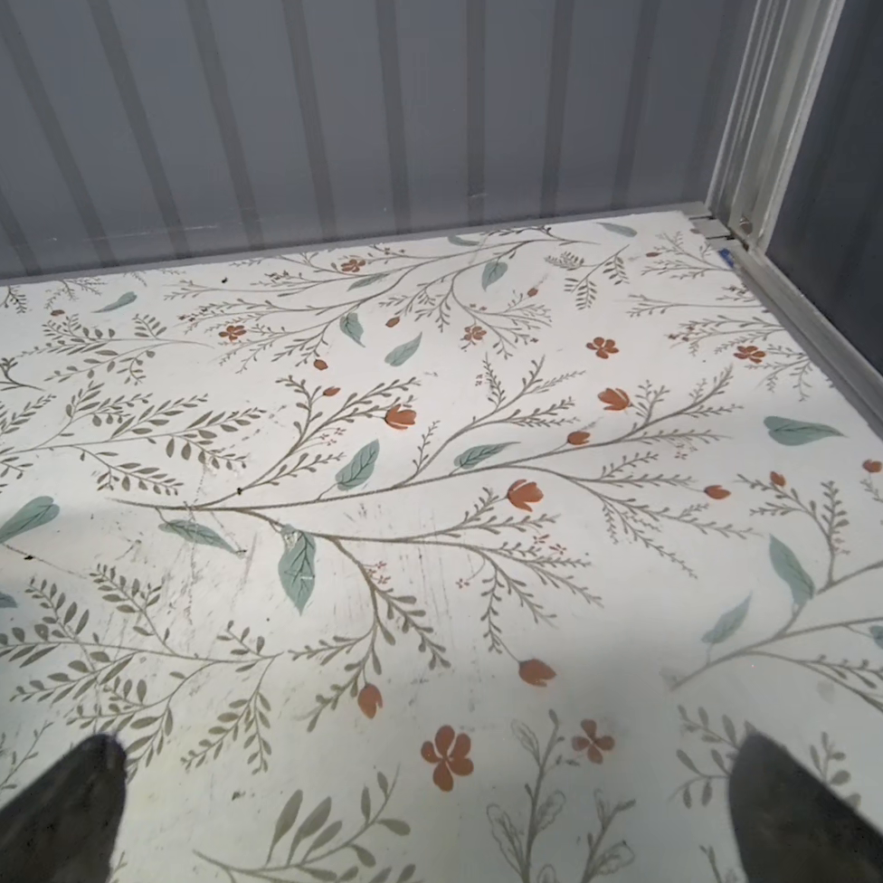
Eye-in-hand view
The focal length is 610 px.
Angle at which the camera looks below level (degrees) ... 45
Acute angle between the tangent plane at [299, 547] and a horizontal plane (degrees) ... 0
